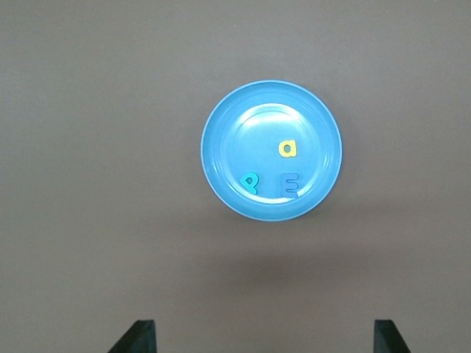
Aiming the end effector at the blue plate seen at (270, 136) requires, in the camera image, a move up.
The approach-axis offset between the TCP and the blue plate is 38.3 cm.
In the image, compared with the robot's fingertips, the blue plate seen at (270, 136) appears higher.
